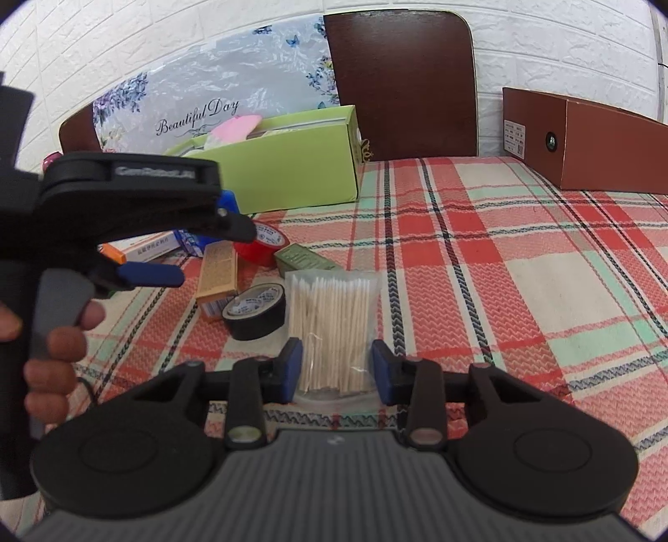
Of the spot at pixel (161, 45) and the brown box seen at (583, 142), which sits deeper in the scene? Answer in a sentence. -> Of the spot at pixel (161, 45) and the brown box seen at (583, 142), the more distant from the viewpoint is the spot at pixel (161, 45).
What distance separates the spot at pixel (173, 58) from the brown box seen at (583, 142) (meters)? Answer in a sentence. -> A straight line from the spot at pixel (173, 58) to the brown box seen at (583, 142) would be 0.61 m long.
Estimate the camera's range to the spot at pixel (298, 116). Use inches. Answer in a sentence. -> Relative to the camera, the spot at pixel (298, 116) sits at a depth of 16 in.
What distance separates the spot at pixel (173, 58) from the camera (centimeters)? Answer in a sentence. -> The range from the camera to the spot at pixel (173, 58) is 38 cm.
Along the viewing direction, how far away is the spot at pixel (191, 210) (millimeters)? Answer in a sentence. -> Looking through the camera, the spot at pixel (191, 210) is about 132 mm away.
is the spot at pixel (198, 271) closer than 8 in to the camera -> no
